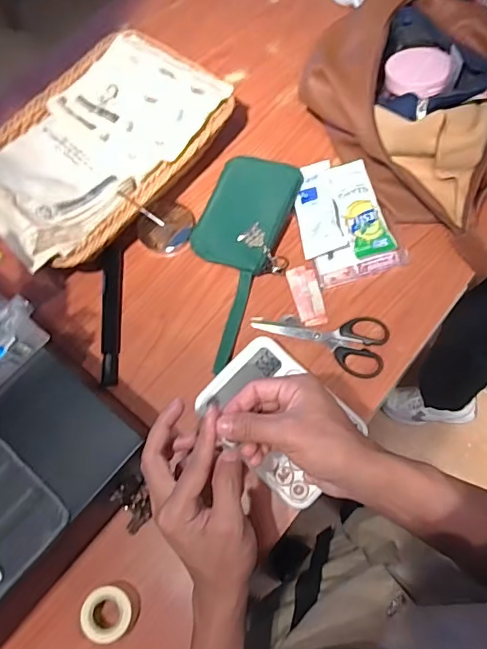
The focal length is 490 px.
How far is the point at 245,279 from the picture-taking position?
0.554 meters

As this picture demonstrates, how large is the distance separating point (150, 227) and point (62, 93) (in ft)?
0.577

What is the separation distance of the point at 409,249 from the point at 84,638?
1.701 ft

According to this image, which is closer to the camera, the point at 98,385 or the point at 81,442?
the point at 81,442

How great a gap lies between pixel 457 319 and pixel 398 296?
49.1cm

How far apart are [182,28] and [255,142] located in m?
0.200

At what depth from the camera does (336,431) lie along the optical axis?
1.157ft

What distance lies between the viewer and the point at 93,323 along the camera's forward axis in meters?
0.573

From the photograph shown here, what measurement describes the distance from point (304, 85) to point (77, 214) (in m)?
0.296

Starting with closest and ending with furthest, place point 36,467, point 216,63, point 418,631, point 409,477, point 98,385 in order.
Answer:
point 418,631 → point 409,477 → point 36,467 → point 98,385 → point 216,63

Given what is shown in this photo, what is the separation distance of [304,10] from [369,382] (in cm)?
54.8

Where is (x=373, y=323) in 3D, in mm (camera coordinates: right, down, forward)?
(146, -1, 529)

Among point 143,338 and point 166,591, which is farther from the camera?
point 143,338

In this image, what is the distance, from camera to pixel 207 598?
0.362 metres

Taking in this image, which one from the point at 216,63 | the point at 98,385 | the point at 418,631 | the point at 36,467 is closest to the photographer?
the point at 418,631

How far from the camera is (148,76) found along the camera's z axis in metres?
0.578

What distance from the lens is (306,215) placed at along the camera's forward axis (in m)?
0.564

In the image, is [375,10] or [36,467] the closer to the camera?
[36,467]

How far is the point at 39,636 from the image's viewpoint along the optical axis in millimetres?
467

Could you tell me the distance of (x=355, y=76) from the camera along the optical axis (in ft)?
1.717

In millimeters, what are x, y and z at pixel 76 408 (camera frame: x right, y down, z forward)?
(-147, 75, 450)

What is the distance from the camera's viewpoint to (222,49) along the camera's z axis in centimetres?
68.1

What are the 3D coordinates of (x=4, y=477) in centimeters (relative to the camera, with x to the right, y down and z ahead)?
(-19.9, 12.9, 42.7)
